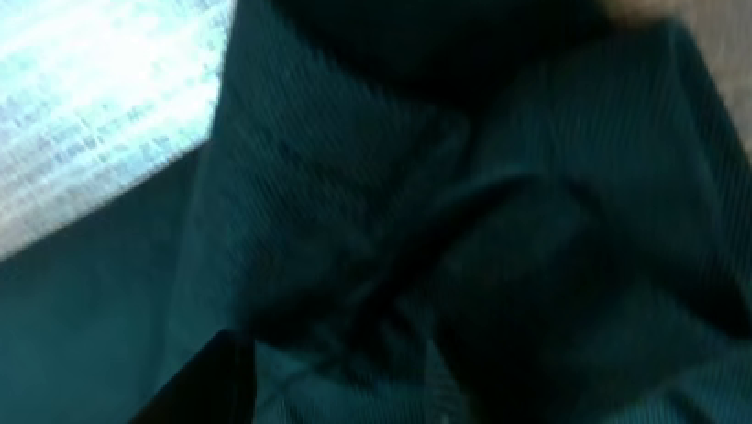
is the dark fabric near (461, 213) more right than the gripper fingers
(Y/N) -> Y
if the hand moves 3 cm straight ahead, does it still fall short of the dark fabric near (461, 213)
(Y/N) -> N
